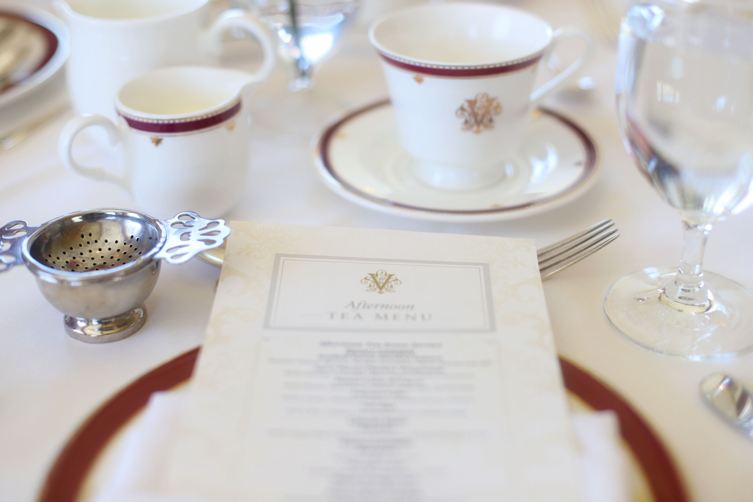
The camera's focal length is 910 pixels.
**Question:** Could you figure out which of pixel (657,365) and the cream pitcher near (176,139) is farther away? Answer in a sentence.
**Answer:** The cream pitcher near (176,139) is the more distant one.

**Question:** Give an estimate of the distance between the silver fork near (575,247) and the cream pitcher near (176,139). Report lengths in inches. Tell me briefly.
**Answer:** Straight line: 7.6 inches.

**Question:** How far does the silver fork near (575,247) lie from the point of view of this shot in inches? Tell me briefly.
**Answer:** 16.5 inches from the camera.

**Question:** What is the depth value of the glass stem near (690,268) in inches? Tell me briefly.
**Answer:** 15.4 inches, roughly.

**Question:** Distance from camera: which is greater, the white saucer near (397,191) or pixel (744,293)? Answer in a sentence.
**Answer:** That would be the white saucer near (397,191).

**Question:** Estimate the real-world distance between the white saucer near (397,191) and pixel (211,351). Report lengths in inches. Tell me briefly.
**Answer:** 6.4 inches

